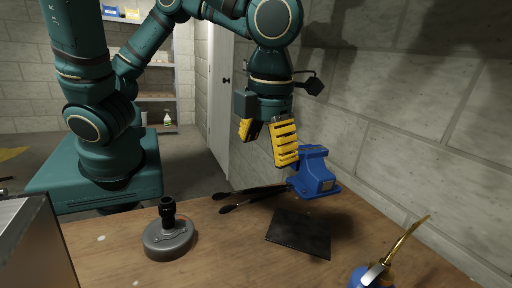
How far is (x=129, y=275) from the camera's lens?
43.6 centimetres

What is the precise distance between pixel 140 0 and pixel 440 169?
362.6cm

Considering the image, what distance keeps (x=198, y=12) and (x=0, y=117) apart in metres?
3.672

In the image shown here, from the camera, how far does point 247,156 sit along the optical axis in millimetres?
1804

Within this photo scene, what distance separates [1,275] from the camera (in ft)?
0.559

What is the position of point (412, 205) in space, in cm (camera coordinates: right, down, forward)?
(47.0, 18.5, 65.8)

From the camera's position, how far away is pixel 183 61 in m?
3.385

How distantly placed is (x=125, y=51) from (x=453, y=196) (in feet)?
3.530

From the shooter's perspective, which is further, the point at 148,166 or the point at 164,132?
the point at 164,132

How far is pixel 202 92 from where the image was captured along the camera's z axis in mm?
3114

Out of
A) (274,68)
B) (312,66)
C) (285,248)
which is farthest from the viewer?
(312,66)

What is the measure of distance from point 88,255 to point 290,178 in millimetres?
597

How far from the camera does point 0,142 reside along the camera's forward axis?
103.58 inches

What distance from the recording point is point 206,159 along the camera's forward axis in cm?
272.6

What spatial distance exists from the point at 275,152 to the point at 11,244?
29.0cm

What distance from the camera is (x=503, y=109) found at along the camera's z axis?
47.1 centimetres

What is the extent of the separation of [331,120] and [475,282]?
62.1 cm

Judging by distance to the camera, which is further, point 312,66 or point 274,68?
point 312,66

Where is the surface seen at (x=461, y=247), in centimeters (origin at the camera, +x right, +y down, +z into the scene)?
(52.6, 26.5, 56.1)

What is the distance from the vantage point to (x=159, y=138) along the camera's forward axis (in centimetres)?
316.9

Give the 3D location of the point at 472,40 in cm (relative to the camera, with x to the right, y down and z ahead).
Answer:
(49.9, -23.9, 50.5)

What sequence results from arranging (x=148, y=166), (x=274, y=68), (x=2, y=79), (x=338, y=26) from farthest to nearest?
1. (x=2, y=79)
2. (x=338, y=26)
3. (x=148, y=166)
4. (x=274, y=68)

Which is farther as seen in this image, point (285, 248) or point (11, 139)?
point (11, 139)
